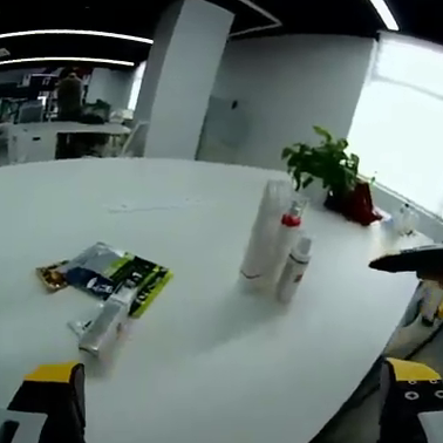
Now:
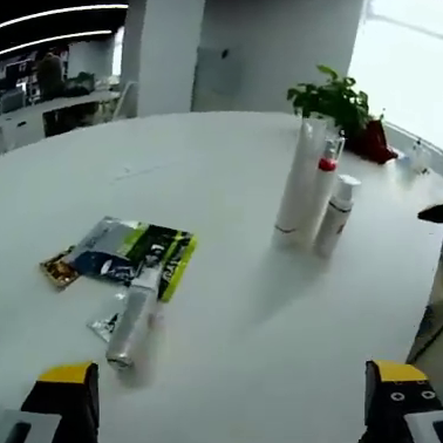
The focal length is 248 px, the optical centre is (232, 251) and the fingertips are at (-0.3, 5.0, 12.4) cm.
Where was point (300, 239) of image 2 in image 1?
[263, 285]
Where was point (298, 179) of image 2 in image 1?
[261, 232]
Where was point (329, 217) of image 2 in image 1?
[288, 267]
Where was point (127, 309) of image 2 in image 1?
[101, 315]
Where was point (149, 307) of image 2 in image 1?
[120, 318]
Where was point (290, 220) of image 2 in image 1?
[253, 267]
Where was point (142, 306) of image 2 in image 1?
[115, 315]
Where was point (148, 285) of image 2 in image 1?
[123, 300]
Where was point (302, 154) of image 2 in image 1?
[266, 209]
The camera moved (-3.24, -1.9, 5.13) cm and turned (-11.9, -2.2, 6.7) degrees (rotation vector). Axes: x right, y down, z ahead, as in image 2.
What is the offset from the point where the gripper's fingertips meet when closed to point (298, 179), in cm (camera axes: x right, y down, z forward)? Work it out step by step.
In image 1: (261, 232)
Lens distortion: too large to triangulate
Depth: about 28.3 cm
Right of the camera: about 7.9 cm
Down from the camera: about -8.6 cm
Offset = (right, down, depth) - fingertips = (7.9, -8.6, 28.3) - (-0.3, 5.0, 12.4) = (8.2, -13.6, 15.9) cm
Would the fingertips close on that exact spot? no
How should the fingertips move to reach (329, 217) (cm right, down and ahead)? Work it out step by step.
In image 1: (288, 267)
Lens distortion: too large to triangulate
Depth: about 31.6 cm
Right of the camera: about 13.2 cm
Down from the camera: about -4.6 cm
Offset = (right, down, depth) - fingertips = (13.2, -4.6, 31.6) - (-0.3, 5.0, 12.4) = (13.5, -9.6, 19.2) cm
Would the fingertips close on that exact spot? no
